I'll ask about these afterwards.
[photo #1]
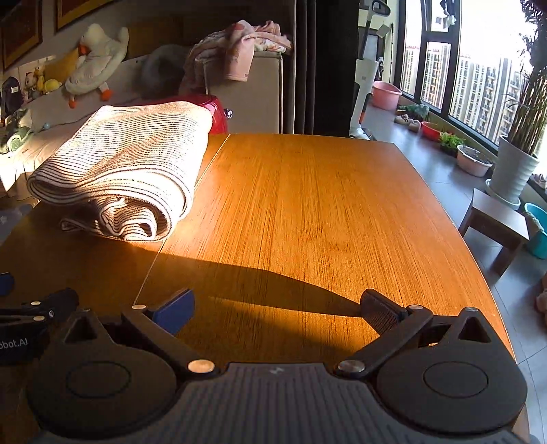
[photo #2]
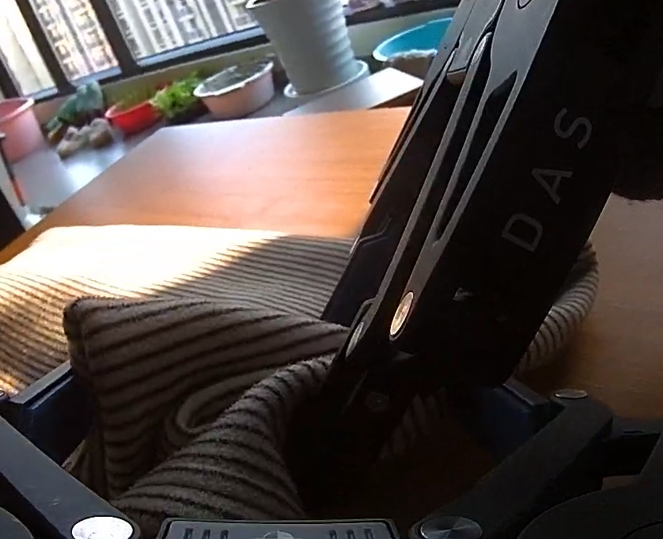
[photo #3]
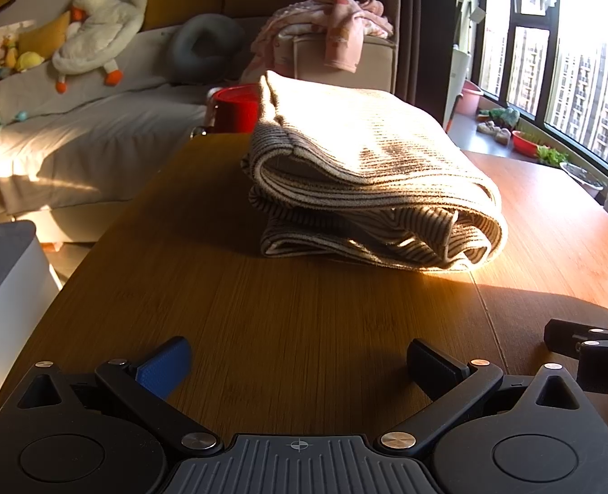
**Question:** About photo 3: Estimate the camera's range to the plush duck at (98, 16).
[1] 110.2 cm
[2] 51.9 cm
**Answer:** 1

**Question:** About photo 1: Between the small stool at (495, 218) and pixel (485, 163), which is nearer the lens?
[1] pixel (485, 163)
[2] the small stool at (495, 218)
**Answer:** 2

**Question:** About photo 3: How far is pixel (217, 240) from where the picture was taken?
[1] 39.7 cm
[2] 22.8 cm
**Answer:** 2

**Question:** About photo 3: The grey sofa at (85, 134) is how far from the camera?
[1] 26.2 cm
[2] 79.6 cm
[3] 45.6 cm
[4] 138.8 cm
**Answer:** 2

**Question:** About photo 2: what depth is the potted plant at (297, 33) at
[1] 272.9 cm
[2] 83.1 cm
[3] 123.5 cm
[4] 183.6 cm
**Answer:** 4

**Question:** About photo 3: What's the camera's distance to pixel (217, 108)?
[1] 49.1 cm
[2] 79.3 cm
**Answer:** 1

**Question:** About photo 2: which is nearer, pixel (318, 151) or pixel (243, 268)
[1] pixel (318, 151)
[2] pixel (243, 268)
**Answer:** 2

